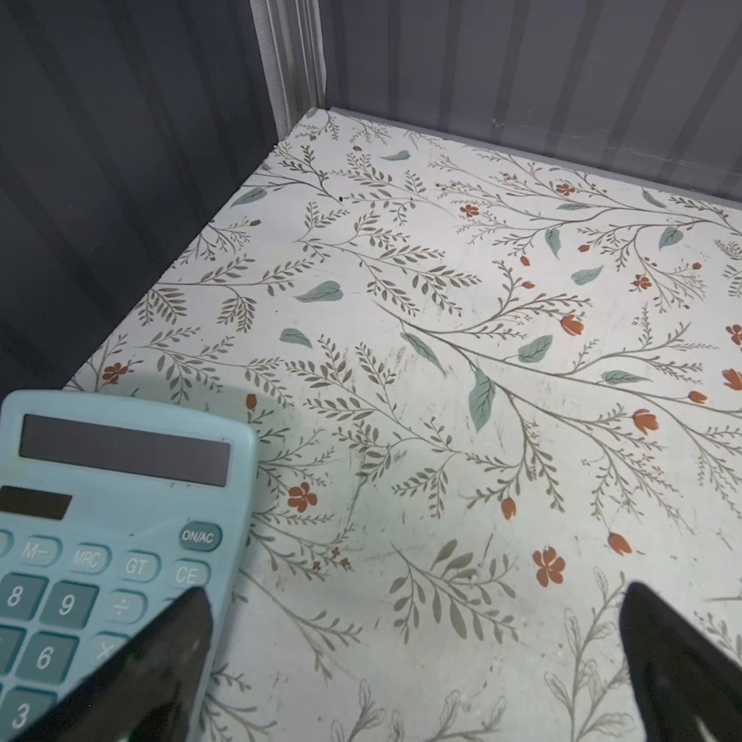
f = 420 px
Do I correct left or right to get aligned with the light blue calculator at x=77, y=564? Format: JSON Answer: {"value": "left"}
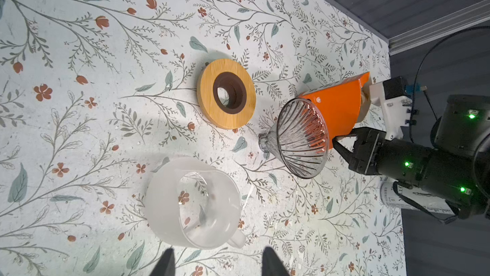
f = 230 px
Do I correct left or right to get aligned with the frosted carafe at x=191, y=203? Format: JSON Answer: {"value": "left"}
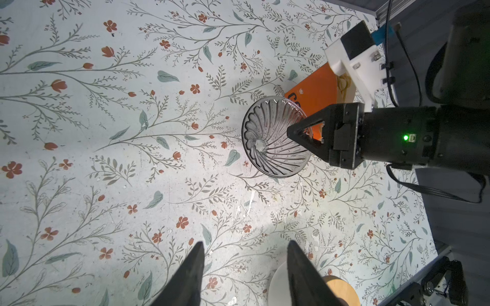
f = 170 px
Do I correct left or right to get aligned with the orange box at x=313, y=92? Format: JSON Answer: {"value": "right"}
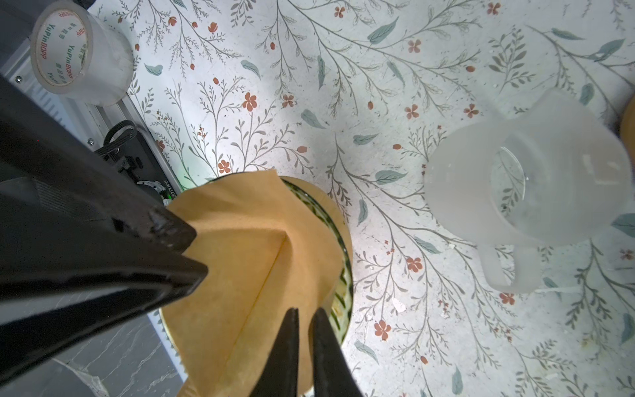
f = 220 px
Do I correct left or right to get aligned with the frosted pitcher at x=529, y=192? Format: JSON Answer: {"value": "right"}
